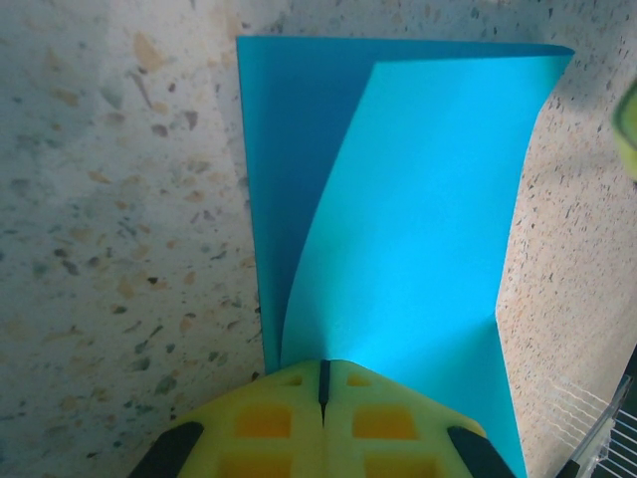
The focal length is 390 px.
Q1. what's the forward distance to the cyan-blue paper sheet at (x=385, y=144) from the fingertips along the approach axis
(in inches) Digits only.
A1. 0.6

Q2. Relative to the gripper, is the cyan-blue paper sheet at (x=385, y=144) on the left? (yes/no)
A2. no

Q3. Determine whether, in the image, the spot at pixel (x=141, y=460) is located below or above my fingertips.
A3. below

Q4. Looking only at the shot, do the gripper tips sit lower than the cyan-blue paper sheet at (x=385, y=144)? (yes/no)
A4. yes

